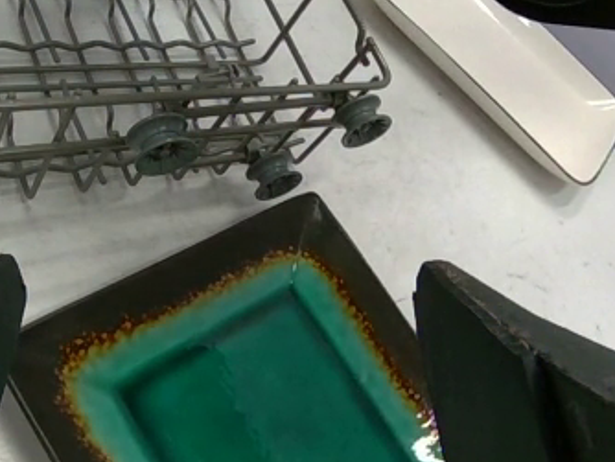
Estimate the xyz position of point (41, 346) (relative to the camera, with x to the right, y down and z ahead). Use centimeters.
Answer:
(-11.6, 5.1, 30.9)

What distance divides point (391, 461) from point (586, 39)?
52.0 cm

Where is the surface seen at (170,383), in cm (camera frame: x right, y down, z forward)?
(-6.5, 7.2, 34.1)

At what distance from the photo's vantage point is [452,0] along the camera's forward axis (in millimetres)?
660

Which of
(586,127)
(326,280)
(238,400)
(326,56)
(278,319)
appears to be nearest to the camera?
(238,400)

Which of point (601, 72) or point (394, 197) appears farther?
point (601, 72)

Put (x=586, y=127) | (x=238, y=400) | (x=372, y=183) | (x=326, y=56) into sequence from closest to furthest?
(x=238, y=400) < (x=372, y=183) < (x=326, y=56) < (x=586, y=127)

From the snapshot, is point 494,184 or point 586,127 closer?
point 494,184

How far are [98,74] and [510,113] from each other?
1.156 feet

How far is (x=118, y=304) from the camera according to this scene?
1.110 feet

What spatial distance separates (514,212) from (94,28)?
337 mm

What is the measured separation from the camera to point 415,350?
422 mm

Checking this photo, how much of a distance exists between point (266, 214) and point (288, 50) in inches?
6.60

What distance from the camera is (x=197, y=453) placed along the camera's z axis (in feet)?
1.093

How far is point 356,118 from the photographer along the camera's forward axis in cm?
38.7

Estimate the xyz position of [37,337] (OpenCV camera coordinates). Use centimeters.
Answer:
(-11.8, 4.7, 31.0)

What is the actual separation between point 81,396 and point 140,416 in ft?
0.095

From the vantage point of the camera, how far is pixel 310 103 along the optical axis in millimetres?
382

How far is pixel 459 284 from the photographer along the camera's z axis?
0.127 m

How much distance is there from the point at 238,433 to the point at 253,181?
0.465 feet

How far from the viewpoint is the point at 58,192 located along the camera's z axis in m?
0.372

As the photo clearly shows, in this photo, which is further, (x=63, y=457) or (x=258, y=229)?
(x=258, y=229)

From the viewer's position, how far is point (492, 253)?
531mm
